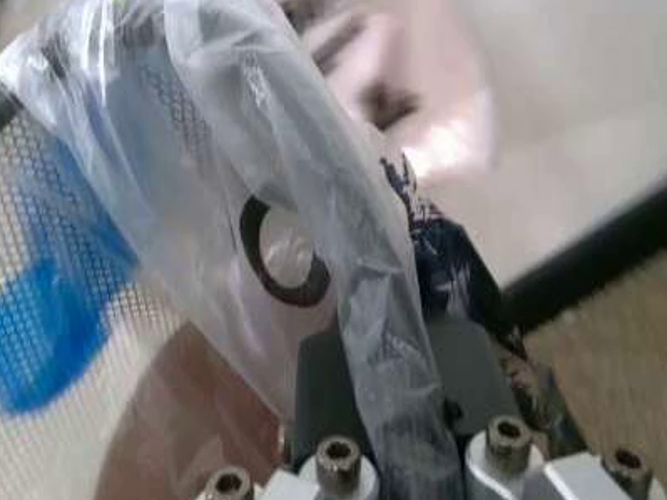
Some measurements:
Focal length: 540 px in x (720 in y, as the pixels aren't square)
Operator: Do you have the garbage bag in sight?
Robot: Yes.
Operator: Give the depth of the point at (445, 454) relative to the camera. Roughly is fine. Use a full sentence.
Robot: The point at (445, 454) lies at roughly 9 cm from the camera.
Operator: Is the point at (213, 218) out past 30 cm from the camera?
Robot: No.
